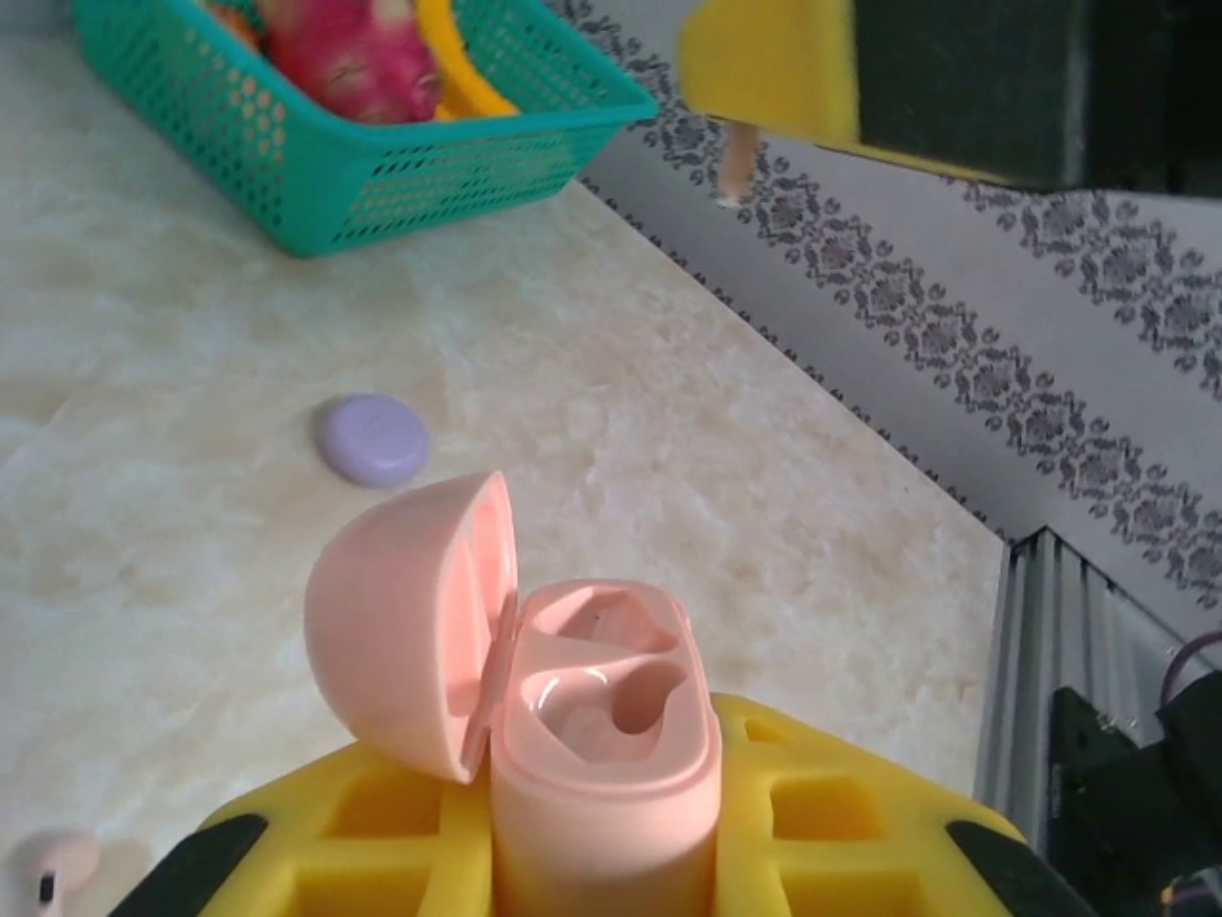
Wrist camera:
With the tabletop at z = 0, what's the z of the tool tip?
I'd estimate 0.198 m.
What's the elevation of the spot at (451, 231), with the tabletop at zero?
It's 0.000 m up.
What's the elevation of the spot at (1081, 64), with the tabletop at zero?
It's 0.279 m up.
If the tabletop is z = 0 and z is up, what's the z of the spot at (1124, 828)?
Its height is 0.030 m.
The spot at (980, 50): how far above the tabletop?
It's 0.273 m up.
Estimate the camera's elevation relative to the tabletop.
It's 0.278 m up.
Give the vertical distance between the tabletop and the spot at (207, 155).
Its height is 0.021 m.
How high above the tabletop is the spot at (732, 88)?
Its height is 0.248 m.
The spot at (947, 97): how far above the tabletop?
It's 0.266 m up.
